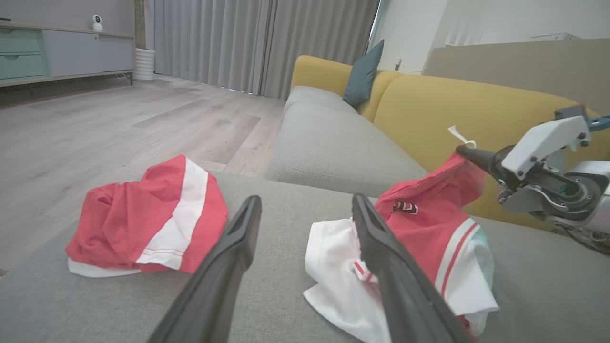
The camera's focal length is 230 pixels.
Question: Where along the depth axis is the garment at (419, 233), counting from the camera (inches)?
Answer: About 10.1 inches.

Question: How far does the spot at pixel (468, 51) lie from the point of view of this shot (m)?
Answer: About 1.270 metres.

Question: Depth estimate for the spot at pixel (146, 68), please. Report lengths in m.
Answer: About 2.707 metres.

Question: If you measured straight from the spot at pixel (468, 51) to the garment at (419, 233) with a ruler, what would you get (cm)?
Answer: About 150.8 centimetres.

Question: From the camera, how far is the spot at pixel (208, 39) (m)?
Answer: About 3.246 metres.

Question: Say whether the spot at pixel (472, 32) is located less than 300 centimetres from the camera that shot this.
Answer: Yes.

